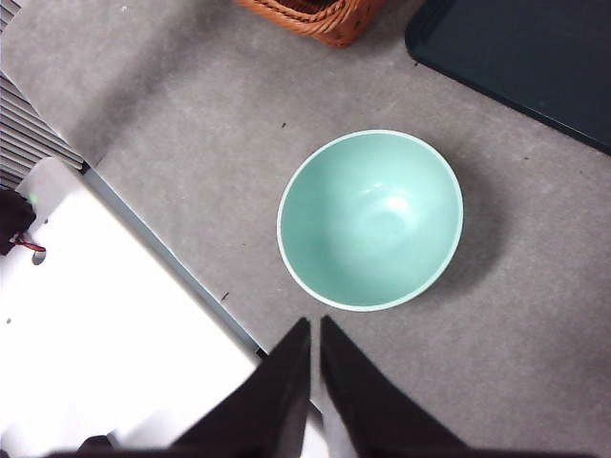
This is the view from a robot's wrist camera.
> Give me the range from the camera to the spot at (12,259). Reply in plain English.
The depth is 45.5 cm.
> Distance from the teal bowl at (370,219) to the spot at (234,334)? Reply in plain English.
About 14.1 cm.
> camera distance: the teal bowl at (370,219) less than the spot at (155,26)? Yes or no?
yes
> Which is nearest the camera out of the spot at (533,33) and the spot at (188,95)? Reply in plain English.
Should be the spot at (533,33).
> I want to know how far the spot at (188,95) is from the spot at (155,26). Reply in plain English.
approx 11.8 cm
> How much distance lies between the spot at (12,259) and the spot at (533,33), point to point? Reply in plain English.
My estimate is 52.8 cm.
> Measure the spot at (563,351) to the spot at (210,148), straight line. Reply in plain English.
About 32.2 cm apart.
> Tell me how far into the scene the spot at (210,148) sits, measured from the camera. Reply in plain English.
The depth is 40.4 cm.
